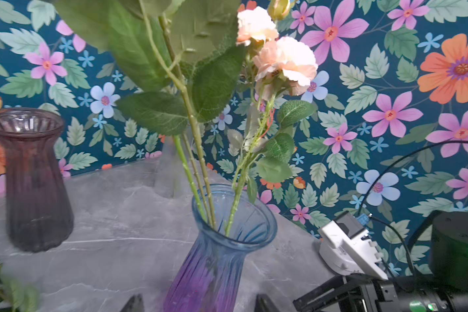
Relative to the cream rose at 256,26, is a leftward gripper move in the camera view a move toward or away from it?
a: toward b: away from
b: away from
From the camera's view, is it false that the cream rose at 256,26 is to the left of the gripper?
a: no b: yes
b: yes
